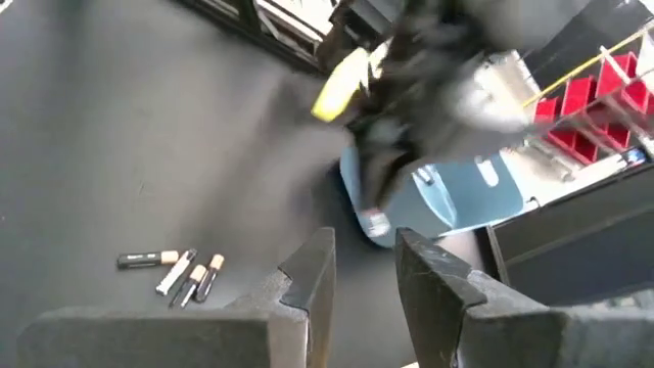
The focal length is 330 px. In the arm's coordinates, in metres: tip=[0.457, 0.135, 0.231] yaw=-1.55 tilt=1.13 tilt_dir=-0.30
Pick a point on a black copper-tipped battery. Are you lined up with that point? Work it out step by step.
Black copper-tipped battery: pixel (202, 291)
Spot straight below the gripper: (184, 359)
Error right in the picture ≈ 0.000 m
Error up in the picture ≈ 0.052 m
Picture right, in the arm's axes = (cos(yaw), sin(yaw)) = (cos(-1.55), sin(-1.55)) = (0.021, -1.000)
Picture up, in the arm's axes = (-sin(yaw), cos(yaw)) = (1.000, 0.021)
Move = error right * picture right + error up * picture up = 0.000 * (0.021, -1.000) + 0.052 * (1.000, 0.021) = (0.052, 0.001) m
Target = tip + move = (0.457, 0.135) + (0.052, 0.001) = (0.509, 0.136) m
Length of the move = sqrt(0.052^2 + 0.001^2) = 0.052 m
Lined up (within 0.02 m)? 0.052 >= 0.02, so no
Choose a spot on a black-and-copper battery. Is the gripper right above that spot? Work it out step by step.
Black-and-copper battery: pixel (135, 260)
Spot straight below the gripper: (184, 359)
Error right in the picture ≈ -0.058 m
Error up in the picture ≈ 0.064 m
Picture right, in the arm's axes = (cos(yaw), sin(yaw)) = (cos(-1.55), sin(-1.55)) = (0.021, -1.000)
Picture up, in the arm's axes = (-sin(yaw), cos(yaw)) = (1.000, 0.021)
Move = error right * picture right + error up * picture up = -0.058 * (0.021, -1.000) + 0.064 * (1.000, 0.021) = (0.063, 0.059) m
Target = tip + move = (0.457, 0.135) + (0.063, 0.059) = (0.520, 0.194) m
Length of the move = sqrt(0.063^2 + 0.059^2) = 0.086 m
Lined up (within 0.02 m)? 0.086 >= 0.02, so no
